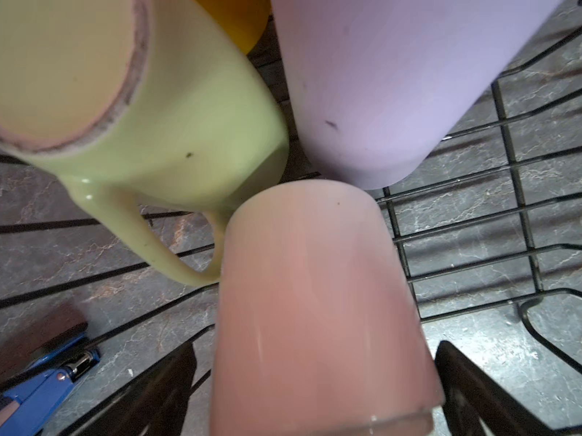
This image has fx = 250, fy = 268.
Question: how about the pale green mug seen at column 116, row 91, up or down from the gripper axis in the gripper cam? Reply in plain English.
Answer: In image space, the end effector points at the pale green mug seen at column 116, row 91 after moving up.

Question: Q: in the gripper's own frame, how should the end effector translate to align with the lilac tumbler seen at column 390, row 65? Measure in inches. Reply in plain English.
Answer: To line the gripper up with the lilac tumbler seen at column 390, row 65, it should move 0.7 in right and 3.6 in up.

Question: Along the line the hand is pointing, how far ahead of the fingertips does the pale green mug seen at column 116, row 91 lie? Measure in inches. Reply in plain English.
Answer: The approach depth from the fingertips to the pale green mug seen at column 116, row 91 is about 0.2 in.

Question: Left of the end effector or right of it, where's the pale green mug seen at column 116, row 91? Reply in plain English.
Answer: Aligning the TCP with the pale green mug seen at column 116, row 91 requires a shift to the left.

